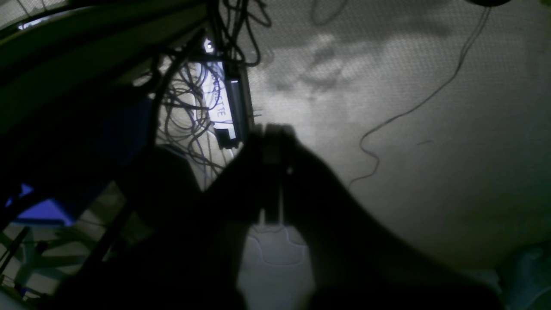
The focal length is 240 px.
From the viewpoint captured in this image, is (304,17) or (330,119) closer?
(304,17)

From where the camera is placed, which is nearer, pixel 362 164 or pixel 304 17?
pixel 304 17

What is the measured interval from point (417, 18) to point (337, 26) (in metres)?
0.18

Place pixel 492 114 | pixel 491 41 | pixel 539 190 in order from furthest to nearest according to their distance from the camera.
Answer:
pixel 539 190 > pixel 492 114 > pixel 491 41

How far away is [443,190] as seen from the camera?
829 millimetres

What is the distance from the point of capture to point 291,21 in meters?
0.57

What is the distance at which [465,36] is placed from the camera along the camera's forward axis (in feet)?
1.82

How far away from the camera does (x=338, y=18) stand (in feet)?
1.84

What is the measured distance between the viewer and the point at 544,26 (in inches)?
20.51

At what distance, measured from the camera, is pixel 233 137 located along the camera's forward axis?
725mm

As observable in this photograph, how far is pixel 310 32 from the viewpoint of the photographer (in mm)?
587

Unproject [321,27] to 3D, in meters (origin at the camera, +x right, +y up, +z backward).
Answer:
(0.112, 0.314, -0.578)

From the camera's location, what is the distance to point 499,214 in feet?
2.91

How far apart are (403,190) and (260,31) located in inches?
27.76

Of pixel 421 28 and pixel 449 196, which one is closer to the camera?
pixel 421 28

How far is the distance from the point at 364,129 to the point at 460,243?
2.380 feet

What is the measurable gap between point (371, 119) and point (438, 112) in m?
0.18

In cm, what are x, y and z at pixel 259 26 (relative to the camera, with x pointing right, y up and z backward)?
(-3.9, 31.7, -57.6)

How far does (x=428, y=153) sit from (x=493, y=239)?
59.5cm

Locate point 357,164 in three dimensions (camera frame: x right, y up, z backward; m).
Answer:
(0.276, -0.031, -0.793)

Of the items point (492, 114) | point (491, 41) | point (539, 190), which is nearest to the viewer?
point (491, 41)

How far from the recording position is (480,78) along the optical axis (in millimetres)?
607

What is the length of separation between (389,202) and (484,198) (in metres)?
0.34
